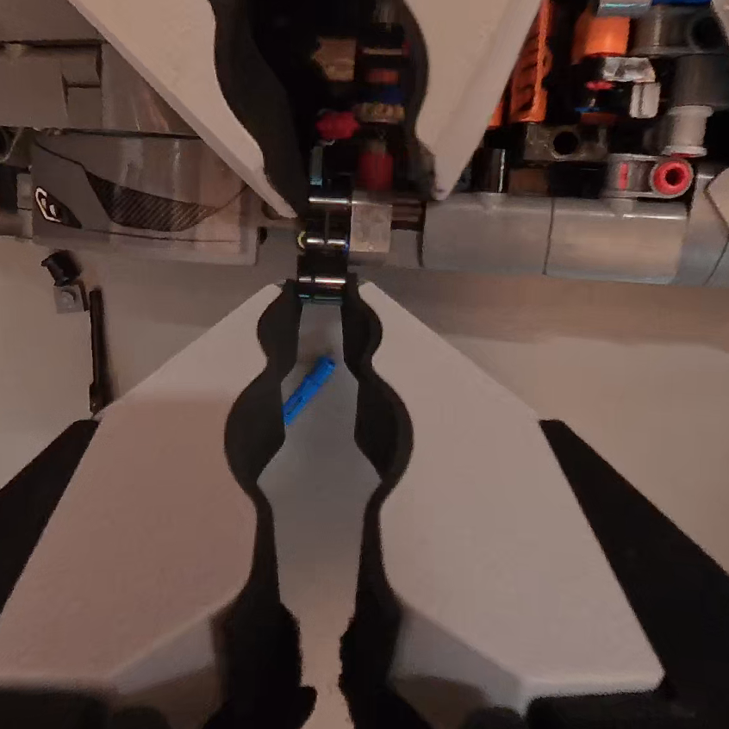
<question>Estimate how far from the lens the grey block at (371, 224) is.
(A) 0.256 m (B) 0.477 m (C) 0.138 m</question>
<answer>(C) 0.138 m</answer>
<question>What's the camera-distance offset of the surface at (657, 105) beyond the surface at (535, 597)?
(A) 0.017 m (B) 0.053 m (C) 0.030 m (D) 0.093 m</question>
<answer>(B) 0.053 m</answer>
<question>Could you estimate how far the small black connector at (321, 258) is from the camera?
(A) 0.260 m (B) 0.139 m</question>
<answer>(B) 0.139 m</answer>
<question>Please report the distance between the lens and the surface at (368, 108).
(A) 0.206 m (B) 0.294 m (C) 0.144 m (D) 0.420 m</question>
<answer>(C) 0.144 m</answer>
